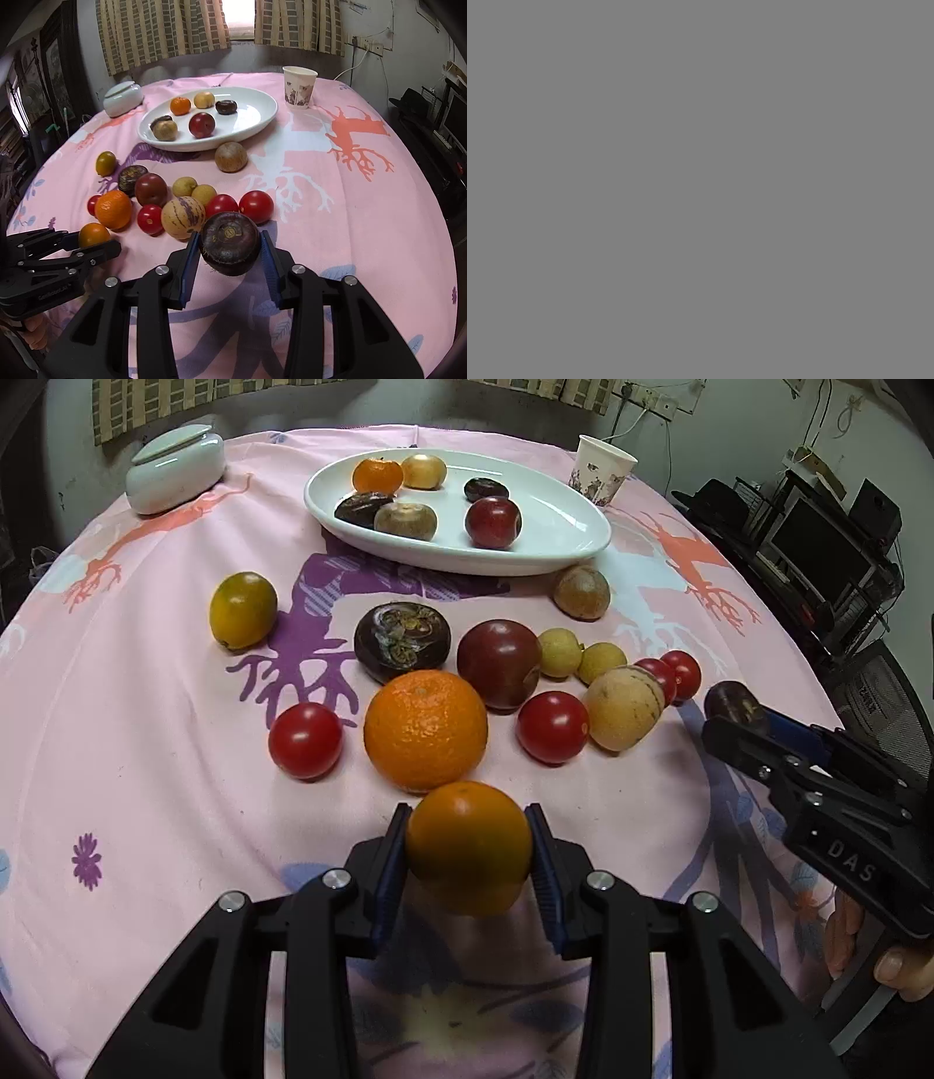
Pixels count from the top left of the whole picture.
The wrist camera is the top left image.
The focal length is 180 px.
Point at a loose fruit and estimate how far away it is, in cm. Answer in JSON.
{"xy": [181, 201], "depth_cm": 14.8}
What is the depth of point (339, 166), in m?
0.20
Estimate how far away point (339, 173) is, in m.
0.20
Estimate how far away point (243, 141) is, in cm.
26.2
